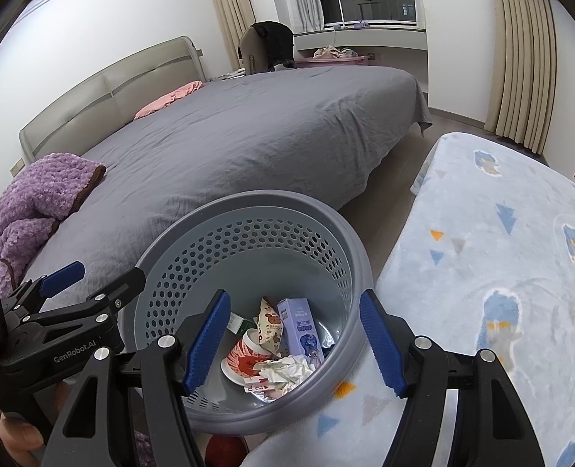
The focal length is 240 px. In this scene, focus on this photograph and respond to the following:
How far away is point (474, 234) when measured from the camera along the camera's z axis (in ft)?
0.658

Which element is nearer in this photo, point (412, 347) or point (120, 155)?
point (412, 347)

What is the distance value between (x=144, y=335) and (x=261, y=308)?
211mm

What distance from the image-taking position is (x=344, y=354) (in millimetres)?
139

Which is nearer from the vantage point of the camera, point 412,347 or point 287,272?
point 412,347

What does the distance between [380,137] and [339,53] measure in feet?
6.010

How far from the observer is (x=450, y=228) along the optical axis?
21.4cm

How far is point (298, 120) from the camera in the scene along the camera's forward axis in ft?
1.567

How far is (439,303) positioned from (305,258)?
0.190 meters

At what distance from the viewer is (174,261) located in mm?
294

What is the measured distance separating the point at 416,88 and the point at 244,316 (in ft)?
3.790

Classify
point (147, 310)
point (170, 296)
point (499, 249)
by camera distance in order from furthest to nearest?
point (170, 296) > point (147, 310) > point (499, 249)

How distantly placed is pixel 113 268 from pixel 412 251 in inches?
15.23

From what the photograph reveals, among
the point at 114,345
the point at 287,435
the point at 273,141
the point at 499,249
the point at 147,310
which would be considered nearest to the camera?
the point at 114,345

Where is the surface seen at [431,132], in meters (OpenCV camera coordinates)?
(1.009, -0.723, 1.342)

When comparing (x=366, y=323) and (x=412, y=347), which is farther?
(x=366, y=323)

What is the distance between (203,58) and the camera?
6.660 ft

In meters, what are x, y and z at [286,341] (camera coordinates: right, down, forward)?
(-0.002, 0.175, 0.357)

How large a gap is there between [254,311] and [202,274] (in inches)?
5.01

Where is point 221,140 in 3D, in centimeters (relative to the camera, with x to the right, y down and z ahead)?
(-13.5, -19.0, 44.7)

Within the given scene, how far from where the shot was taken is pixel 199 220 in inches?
11.82

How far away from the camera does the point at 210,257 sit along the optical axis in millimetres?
334

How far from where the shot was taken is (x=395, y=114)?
0.746 meters
